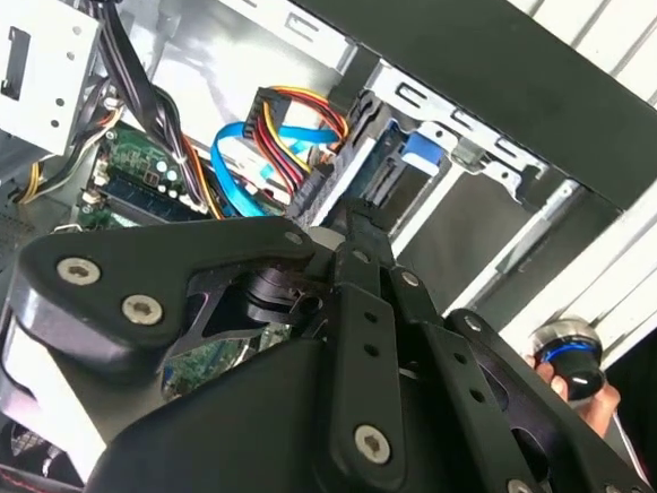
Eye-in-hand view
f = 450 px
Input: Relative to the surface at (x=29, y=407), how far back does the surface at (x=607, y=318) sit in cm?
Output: about 37.0 cm
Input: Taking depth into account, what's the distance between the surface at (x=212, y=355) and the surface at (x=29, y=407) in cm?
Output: about 39.9 cm
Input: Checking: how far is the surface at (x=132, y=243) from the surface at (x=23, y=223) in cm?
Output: about 32.7 cm
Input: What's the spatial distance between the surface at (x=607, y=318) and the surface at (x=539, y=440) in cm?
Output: about 41.4 cm
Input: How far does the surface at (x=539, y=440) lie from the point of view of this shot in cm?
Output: about 9.7 cm
